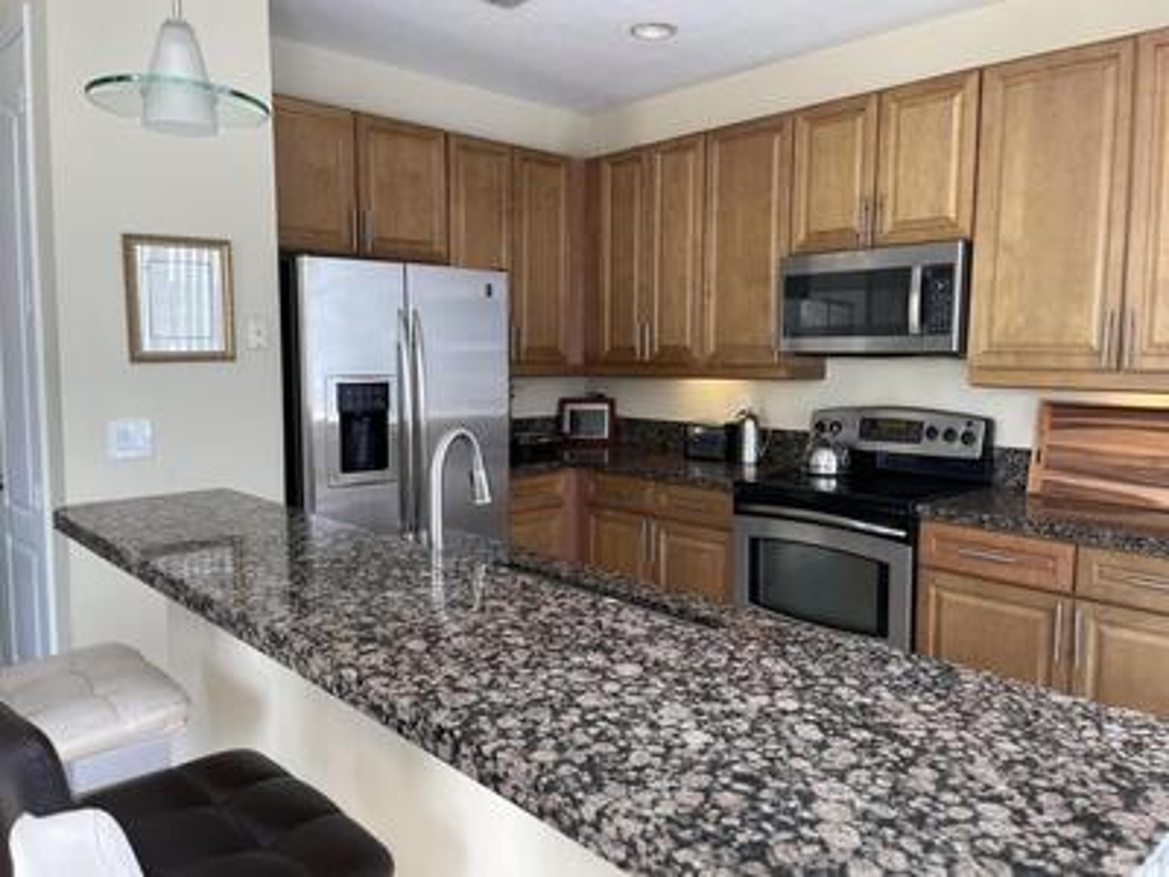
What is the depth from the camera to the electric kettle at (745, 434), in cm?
413.8
